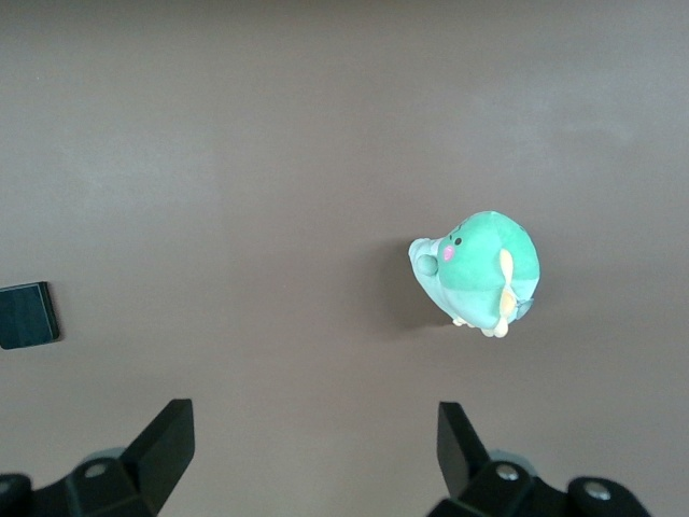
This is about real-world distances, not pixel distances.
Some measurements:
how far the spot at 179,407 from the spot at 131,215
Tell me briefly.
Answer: 49.2cm
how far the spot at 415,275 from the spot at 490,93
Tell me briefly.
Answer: 26.9cm
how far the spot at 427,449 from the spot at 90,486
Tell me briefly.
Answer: 60.2cm
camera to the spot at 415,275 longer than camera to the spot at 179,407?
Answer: yes
